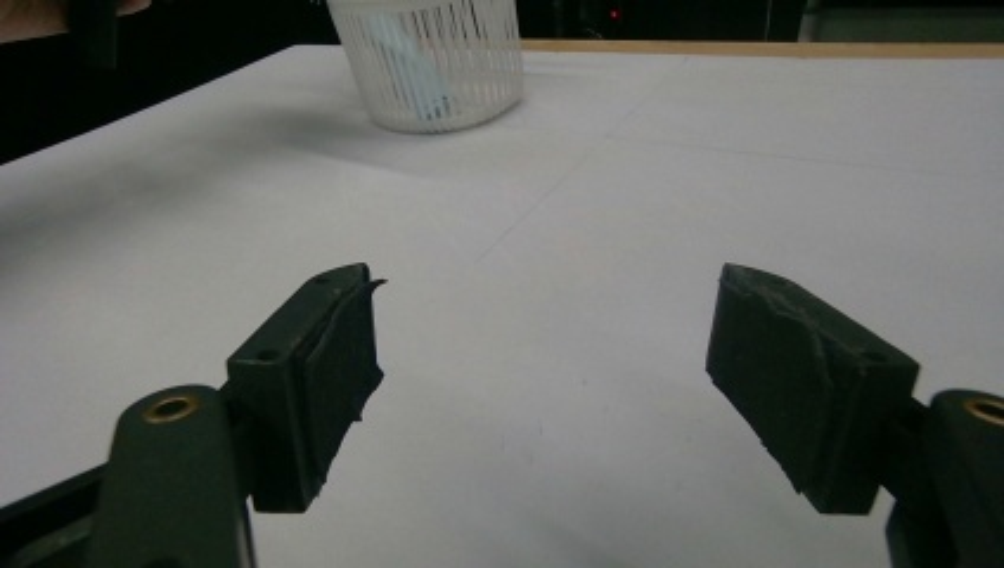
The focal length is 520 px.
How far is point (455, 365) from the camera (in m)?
0.190
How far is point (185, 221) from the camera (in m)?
0.316
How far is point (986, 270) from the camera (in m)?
0.184
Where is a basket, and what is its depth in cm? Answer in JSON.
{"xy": [429, 60], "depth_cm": 32.5}
